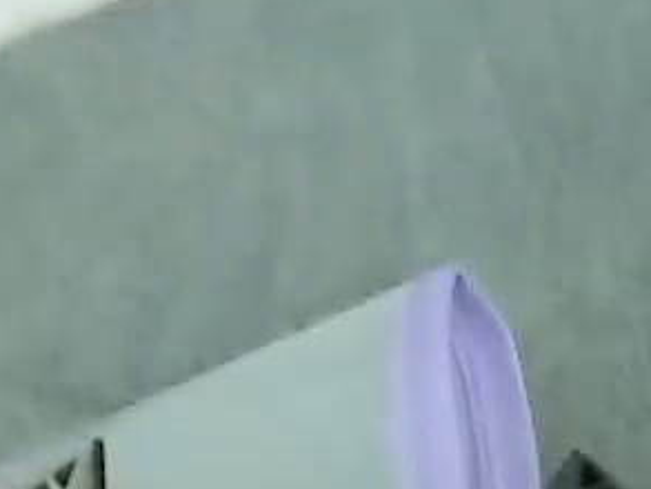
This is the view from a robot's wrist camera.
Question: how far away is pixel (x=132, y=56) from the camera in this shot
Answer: 0.527m

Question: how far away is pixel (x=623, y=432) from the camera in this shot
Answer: 0.410m

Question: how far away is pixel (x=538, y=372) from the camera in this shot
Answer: 0.423m

